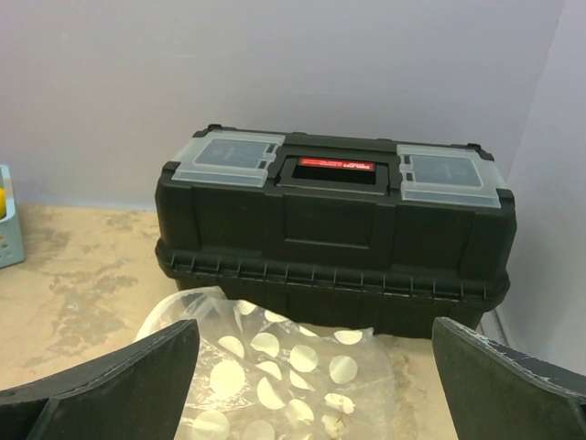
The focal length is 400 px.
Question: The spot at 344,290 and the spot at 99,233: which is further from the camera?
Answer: the spot at 99,233

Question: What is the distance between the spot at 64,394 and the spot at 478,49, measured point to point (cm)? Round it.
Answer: roughly 63 centimeters

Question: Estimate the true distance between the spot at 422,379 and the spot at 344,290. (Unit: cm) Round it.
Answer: roughly 15 centimeters

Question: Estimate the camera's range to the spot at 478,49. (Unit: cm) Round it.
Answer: roughly 55 centimeters

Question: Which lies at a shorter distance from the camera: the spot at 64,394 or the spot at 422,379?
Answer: the spot at 64,394

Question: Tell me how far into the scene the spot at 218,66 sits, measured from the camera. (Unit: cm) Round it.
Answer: roughly 62 centimeters

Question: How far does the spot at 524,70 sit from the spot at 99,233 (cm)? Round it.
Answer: roughly 73 centimeters

